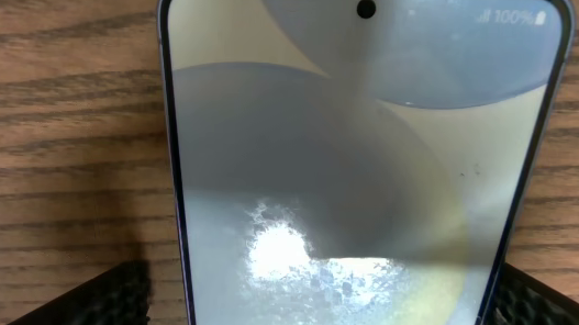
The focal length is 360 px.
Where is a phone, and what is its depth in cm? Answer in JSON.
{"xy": [362, 85], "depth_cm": 6.7}
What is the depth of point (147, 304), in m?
0.096
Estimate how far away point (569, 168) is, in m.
0.083
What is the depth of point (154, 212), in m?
0.089
